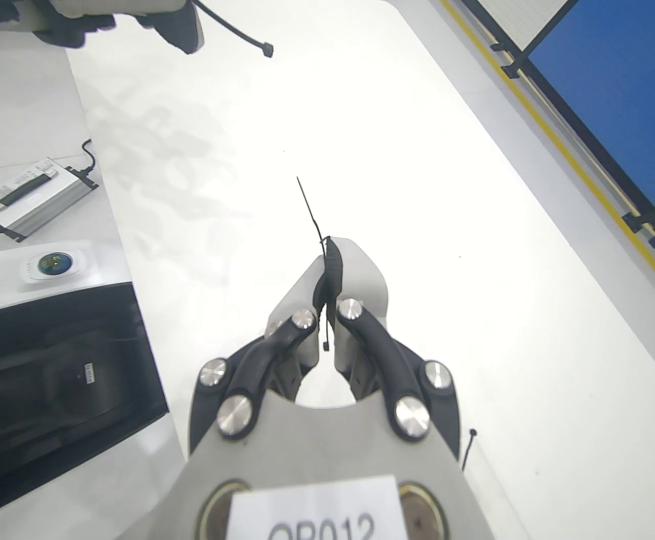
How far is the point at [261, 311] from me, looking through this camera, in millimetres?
Looks like 232 millimetres.
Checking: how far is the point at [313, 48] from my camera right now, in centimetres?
Close to 39.1 centimetres.
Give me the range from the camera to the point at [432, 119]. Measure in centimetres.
About 40.5 centimetres from the camera.
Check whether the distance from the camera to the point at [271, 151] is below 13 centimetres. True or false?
false
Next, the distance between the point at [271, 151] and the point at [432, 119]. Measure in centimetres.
approx 29.6 centimetres
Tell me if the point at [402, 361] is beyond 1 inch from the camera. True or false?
true
